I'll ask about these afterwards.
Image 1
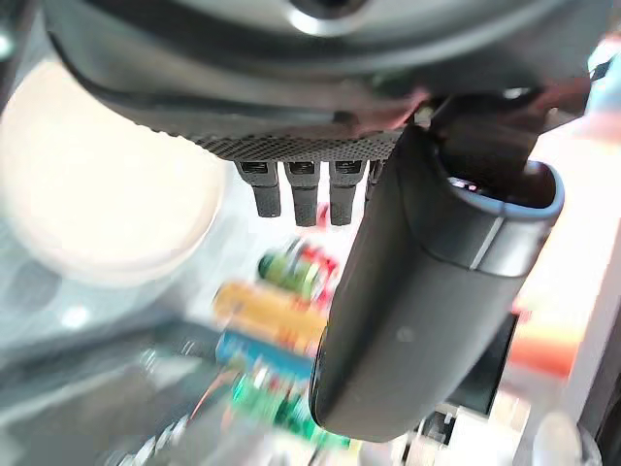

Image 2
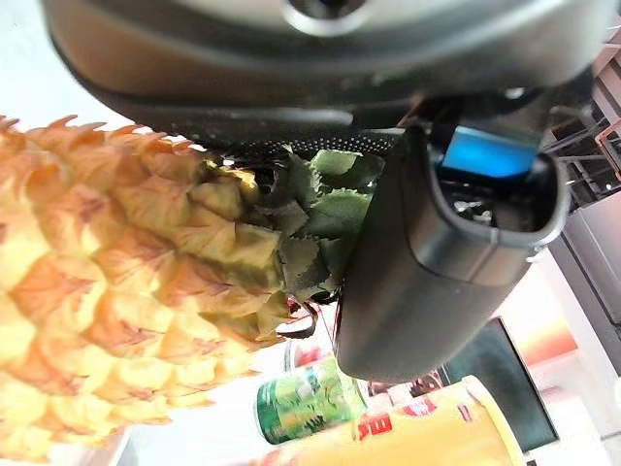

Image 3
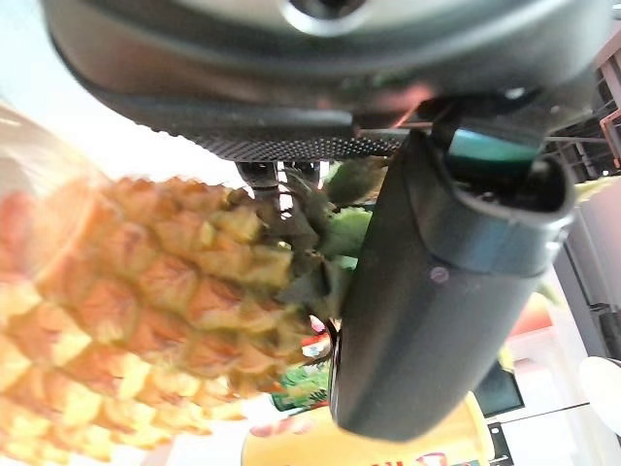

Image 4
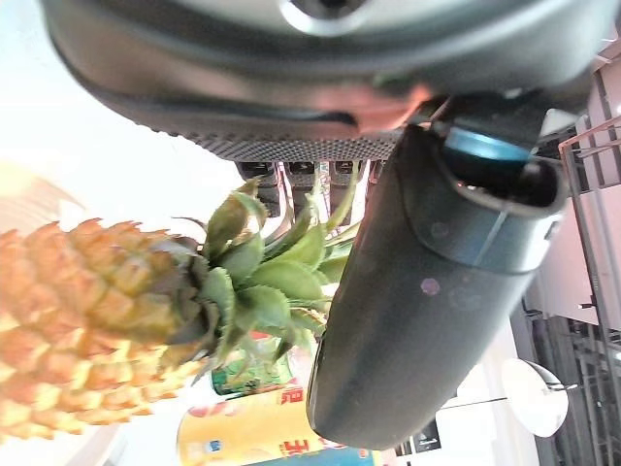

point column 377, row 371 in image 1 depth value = 69 mm
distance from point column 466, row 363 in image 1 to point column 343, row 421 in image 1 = 42 mm
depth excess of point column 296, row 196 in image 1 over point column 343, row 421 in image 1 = 85 mm
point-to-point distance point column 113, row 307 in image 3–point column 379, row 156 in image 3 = 72 mm
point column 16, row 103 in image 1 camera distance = 180 mm
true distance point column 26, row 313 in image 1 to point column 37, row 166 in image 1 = 122 mm
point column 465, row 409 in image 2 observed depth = 215 mm
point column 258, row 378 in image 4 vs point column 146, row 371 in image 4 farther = point column 258, row 378 in image 4
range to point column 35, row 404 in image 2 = 68 mm
